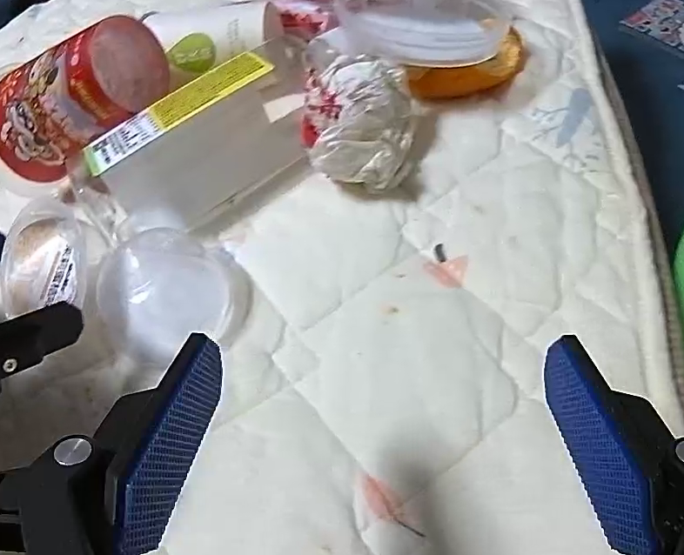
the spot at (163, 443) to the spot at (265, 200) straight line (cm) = 19.0
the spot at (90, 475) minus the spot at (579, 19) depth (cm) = -22.0
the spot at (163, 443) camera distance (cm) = 8.4
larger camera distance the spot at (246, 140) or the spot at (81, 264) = spot at (246, 140)
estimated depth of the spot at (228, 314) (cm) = 22.6
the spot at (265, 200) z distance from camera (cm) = 26.2
